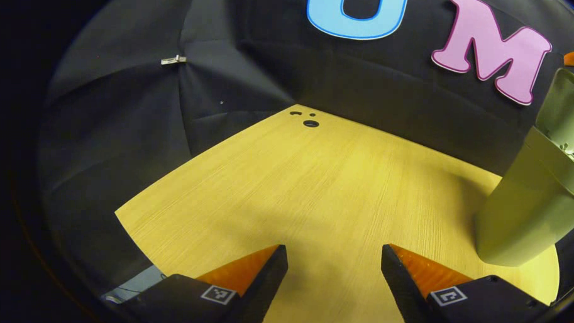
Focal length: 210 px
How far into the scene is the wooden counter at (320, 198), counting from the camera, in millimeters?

Roughly 389 millimeters

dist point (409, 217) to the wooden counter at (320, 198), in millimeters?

Roughly 194 millimeters

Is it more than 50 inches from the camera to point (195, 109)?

No

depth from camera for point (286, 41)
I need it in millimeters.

Roughly 578 millimeters

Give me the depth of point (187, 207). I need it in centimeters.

Roughly 33.8 centimeters

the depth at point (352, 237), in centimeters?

Roughly 31.2 centimeters

